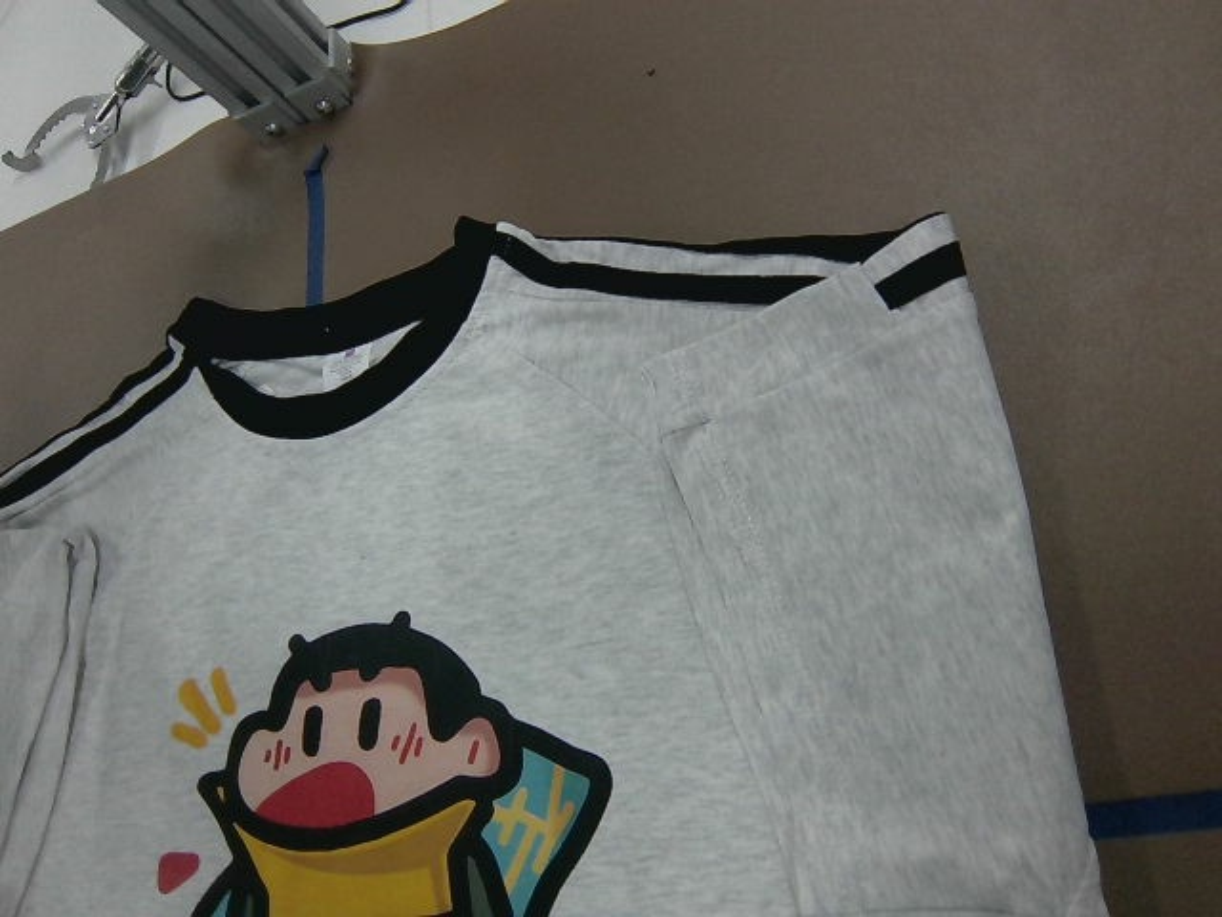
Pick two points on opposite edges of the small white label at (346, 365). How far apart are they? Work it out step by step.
Real size ≈ 2.5 cm
Edges: (323, 377), (369, 354)
Apparent size = sqrt((369 - 323)^2 + (377 - 354)^2) = 51 px
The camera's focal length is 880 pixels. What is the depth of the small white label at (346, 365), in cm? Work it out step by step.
Depth = focal length * real size / apparent size = 880 * 2.5 / 51 = 43.1 cm
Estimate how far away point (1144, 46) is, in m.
0.317
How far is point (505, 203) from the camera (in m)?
0.408
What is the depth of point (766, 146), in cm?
36.5
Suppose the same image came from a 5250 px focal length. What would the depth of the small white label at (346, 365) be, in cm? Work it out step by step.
Depth = focal length * real size / apparent size = 5250 * 2.5 / 51 = 257.4 cm
